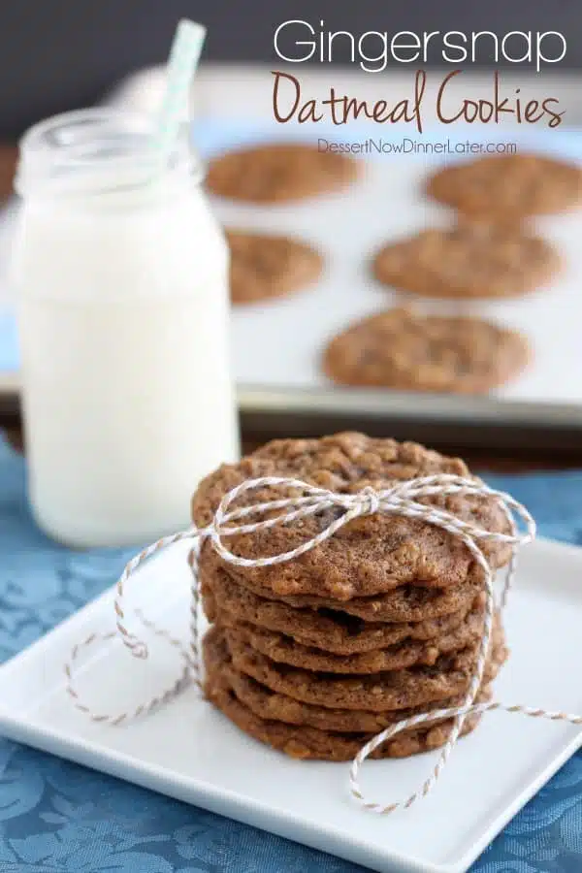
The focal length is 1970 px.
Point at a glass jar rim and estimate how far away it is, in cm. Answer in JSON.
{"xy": [98, 147], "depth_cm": 62.2}
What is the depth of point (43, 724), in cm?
51.8
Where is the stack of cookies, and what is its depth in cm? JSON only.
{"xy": [346, 605], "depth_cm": 49.0}
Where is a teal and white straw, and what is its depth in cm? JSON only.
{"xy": [178, 86], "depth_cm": 59.4}
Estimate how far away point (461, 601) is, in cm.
49.6
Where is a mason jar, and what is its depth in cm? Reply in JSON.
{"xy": [120, 330], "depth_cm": 61.1}
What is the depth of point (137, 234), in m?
0.61
